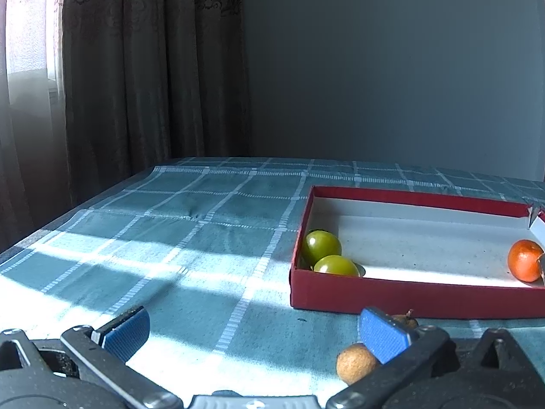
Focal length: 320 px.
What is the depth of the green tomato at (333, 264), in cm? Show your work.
Physical size ≈ 3.0 cm
Opposite edges: (317, 262), (357, 267)
Apparent size = √((357 - 317)² + (267 - 262)²) = 40 px
Depth = focal length × physical size / apparent size = 320 × 3.0 / 40 = 24.0 cm
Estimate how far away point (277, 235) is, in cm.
33.7
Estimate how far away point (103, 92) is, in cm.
76.4
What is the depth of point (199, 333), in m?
0.207
